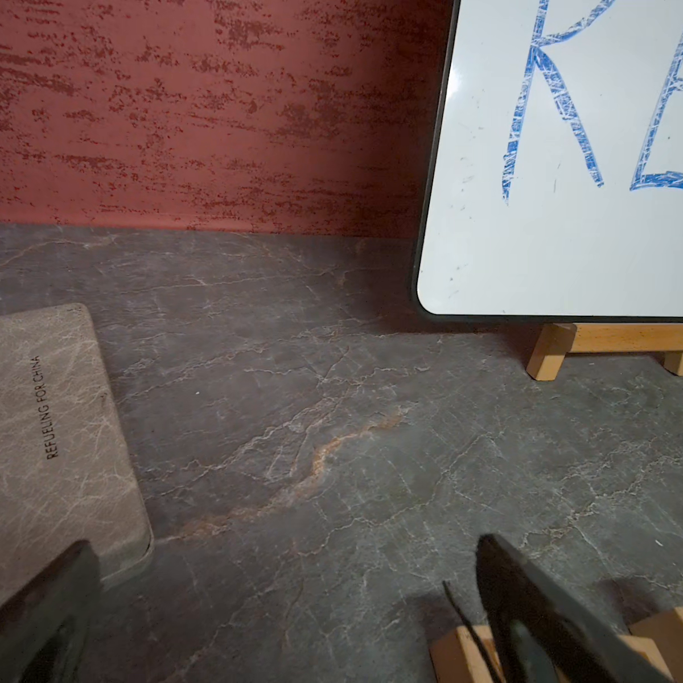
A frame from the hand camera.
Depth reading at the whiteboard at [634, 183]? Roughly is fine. Depth: 274 mm.
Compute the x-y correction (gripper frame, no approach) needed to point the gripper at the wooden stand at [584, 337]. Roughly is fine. Move 216 mm right and 37 mm down.
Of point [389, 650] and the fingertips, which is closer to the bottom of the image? Point [389, 650] is closer to the bottom edge than the fingertips.
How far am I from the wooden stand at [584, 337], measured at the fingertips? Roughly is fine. About 287 mm straight-line.
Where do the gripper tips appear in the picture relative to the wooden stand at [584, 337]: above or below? The gripper tips appear below the wooden stand at [584, 337] in the picture.
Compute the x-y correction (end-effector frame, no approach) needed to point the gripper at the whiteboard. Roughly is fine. Go 249 mm right and 57 mm up.
